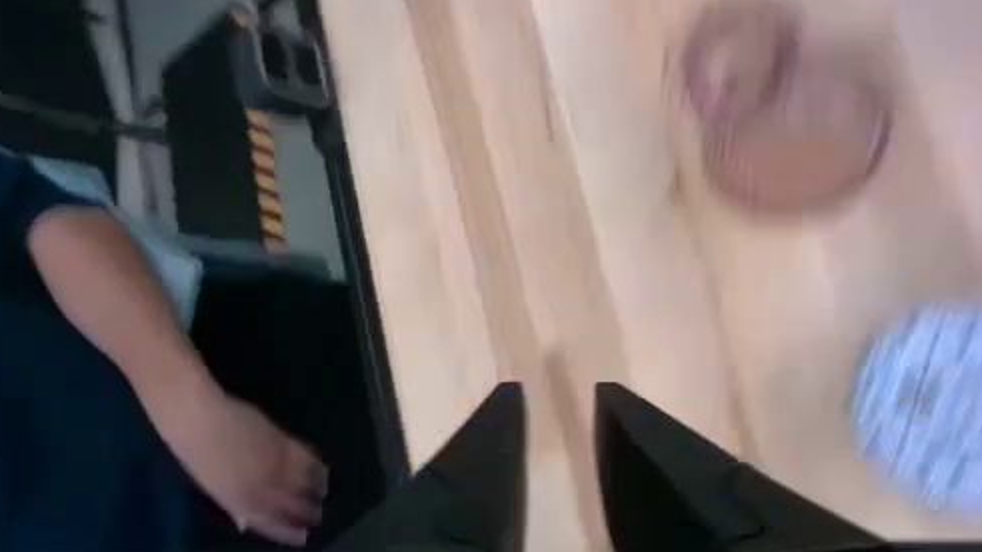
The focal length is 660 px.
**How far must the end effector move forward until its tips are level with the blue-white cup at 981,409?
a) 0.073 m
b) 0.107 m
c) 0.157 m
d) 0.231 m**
a

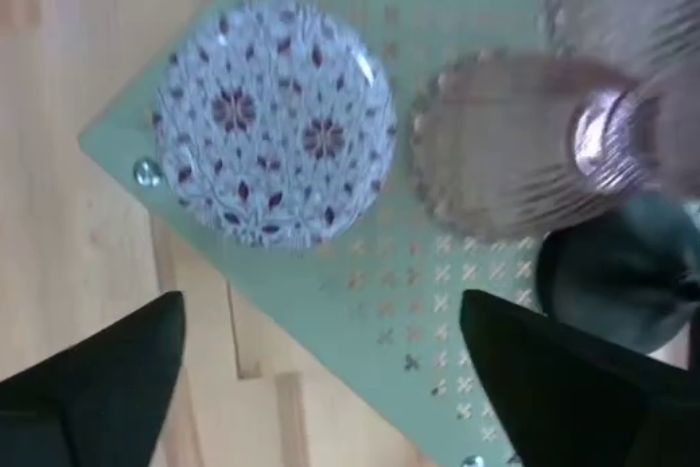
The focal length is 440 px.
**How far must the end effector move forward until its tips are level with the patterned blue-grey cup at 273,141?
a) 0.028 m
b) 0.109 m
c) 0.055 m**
c

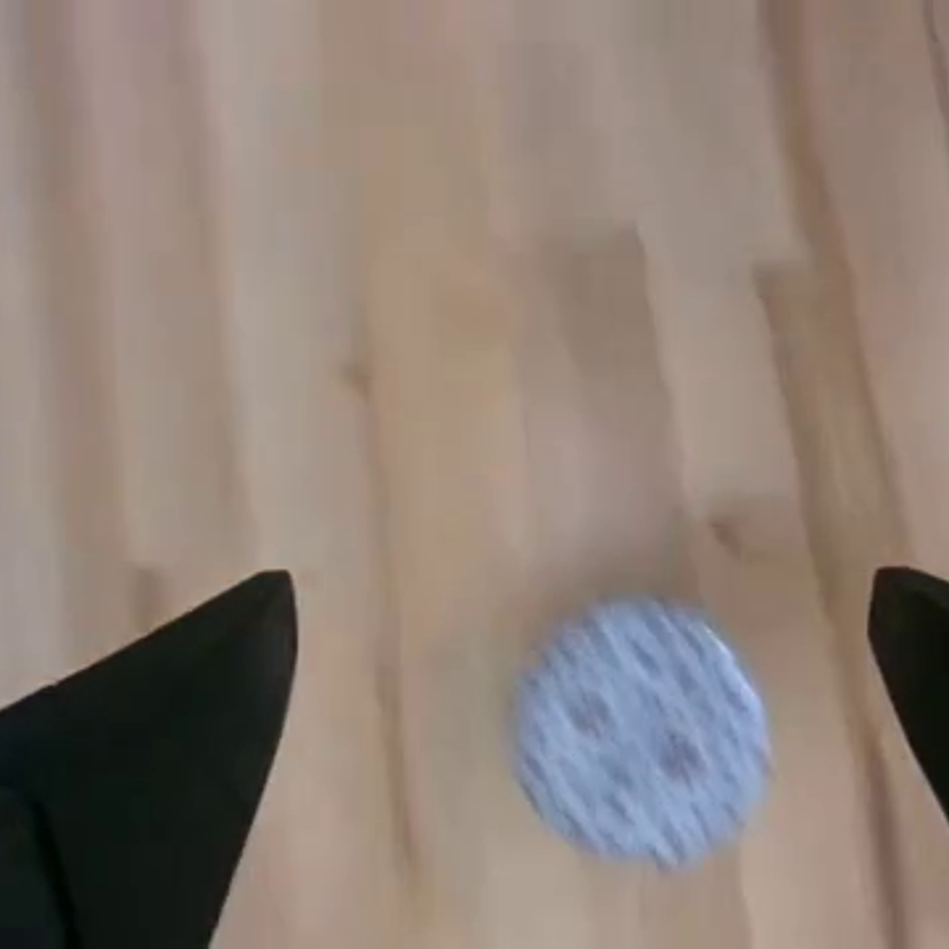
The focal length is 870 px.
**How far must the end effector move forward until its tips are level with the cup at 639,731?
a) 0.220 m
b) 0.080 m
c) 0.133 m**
b

